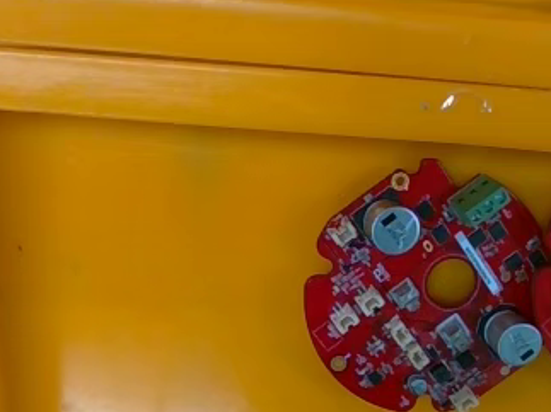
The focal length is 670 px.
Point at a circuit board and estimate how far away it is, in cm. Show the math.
Pixel: (377, 327)
Edges: (384, 408), (455, 186)
Size in the image = sqrt((455 - 384)^2 + (408 - 186)^2) = 233 px
Actual size ≈ 8.6 cm
Distance from the camera = focal length * actual size / size in the image = 670 * 8.6 / 233 = 24.7 cm
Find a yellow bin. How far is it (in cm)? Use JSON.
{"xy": [139, 50], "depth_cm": 16.0}
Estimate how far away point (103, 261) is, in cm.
24.8
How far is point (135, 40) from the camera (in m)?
0.159
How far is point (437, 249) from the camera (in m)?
0.238
